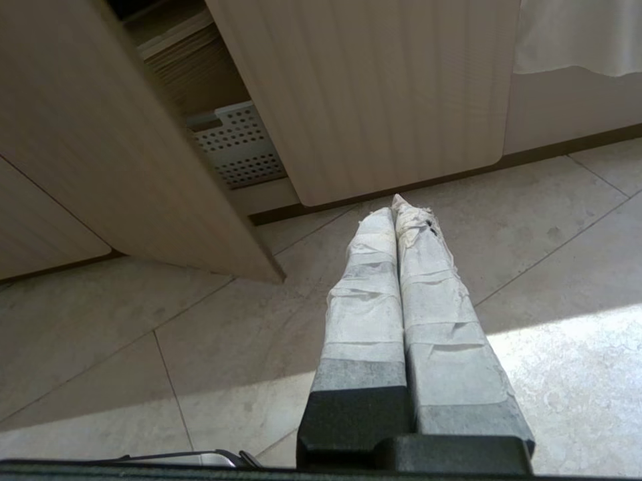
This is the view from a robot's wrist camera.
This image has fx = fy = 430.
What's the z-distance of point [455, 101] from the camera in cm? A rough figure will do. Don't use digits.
seventy centimetres

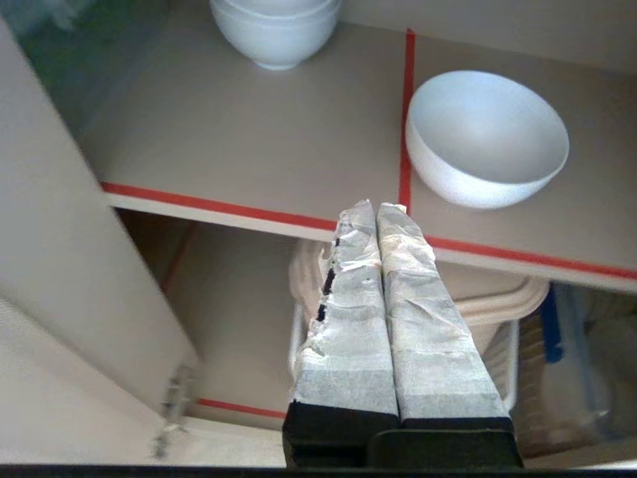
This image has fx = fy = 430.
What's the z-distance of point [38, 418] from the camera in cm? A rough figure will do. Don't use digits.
twenty-nine centimetres

